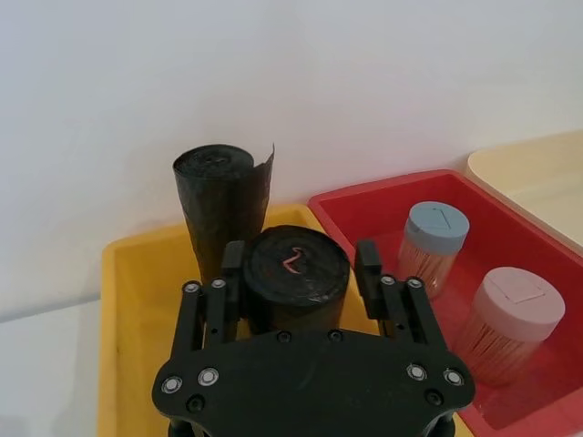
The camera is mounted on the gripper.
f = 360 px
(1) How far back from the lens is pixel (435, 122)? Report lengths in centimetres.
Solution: Looks like 37.7 centimetres.
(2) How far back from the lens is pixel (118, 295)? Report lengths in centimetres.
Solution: Looks like 26.9 centimetres.
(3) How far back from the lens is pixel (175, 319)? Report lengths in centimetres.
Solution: Looks like 32.5 centimetres.
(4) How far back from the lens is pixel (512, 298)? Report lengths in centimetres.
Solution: Looks like 23.7 centimetres.
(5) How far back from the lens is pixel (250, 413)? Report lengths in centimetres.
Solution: Looks like 9.2 centimetres.
